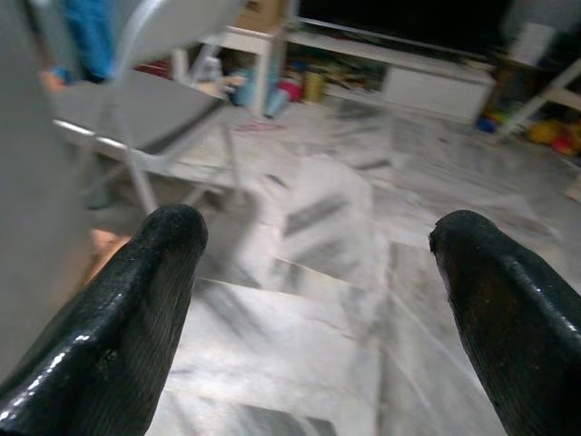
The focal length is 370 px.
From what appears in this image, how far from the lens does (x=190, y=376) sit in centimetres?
84.9

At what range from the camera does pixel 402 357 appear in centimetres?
96.0

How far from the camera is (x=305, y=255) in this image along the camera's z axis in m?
1.192

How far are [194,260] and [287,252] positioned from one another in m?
1.080

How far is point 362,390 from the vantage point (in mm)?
881

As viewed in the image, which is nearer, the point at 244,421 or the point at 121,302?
the point at 121,302

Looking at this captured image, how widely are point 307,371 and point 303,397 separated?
6.3 cm

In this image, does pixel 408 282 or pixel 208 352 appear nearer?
pixel 208 352

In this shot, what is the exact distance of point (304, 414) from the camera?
32.39 inches

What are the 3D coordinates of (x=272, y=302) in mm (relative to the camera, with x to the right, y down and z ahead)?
(-49, 248, 1033)

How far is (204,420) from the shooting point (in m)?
0.786

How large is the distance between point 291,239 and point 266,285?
0.218m

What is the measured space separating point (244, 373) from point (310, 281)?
34.1 centimetres

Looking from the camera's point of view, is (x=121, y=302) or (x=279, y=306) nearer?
(x=121, y=302)

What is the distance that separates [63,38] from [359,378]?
3.696 feet

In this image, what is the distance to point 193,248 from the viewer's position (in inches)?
4.18

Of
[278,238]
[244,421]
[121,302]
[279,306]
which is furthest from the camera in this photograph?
[278,238]

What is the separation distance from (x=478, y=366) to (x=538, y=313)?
1.19 inches

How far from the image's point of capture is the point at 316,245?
123.3 cm

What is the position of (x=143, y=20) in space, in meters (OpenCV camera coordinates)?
(-0.246, -0.325, 0.623)

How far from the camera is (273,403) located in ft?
2.723

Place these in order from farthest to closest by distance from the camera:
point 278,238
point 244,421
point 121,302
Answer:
point 278,238 → point 244,421 → point 121,302

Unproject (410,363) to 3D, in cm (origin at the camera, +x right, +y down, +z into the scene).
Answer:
(30.9, 38.5, 95.0)
